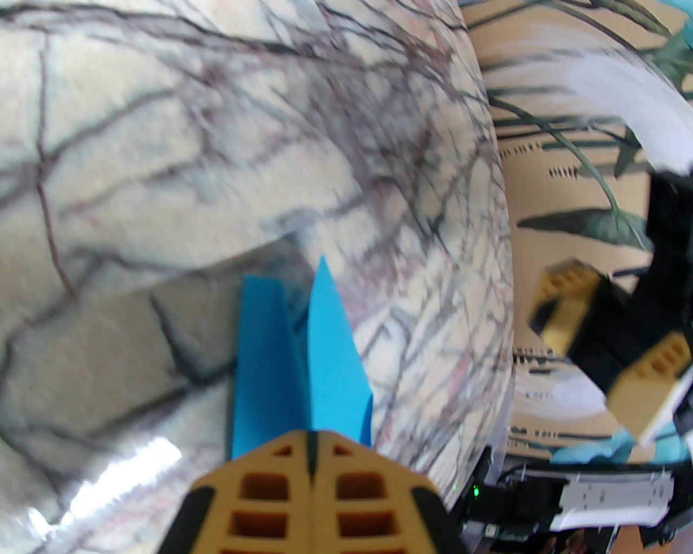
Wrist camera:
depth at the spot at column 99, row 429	8.3 cm
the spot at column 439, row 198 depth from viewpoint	26.9 cm
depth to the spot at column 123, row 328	9.2 cm
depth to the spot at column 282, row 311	13.3 cm
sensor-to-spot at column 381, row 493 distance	6.6 cm
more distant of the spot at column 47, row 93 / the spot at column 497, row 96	The spot at column 497, row 96
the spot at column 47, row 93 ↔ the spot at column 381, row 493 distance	13.3 cm
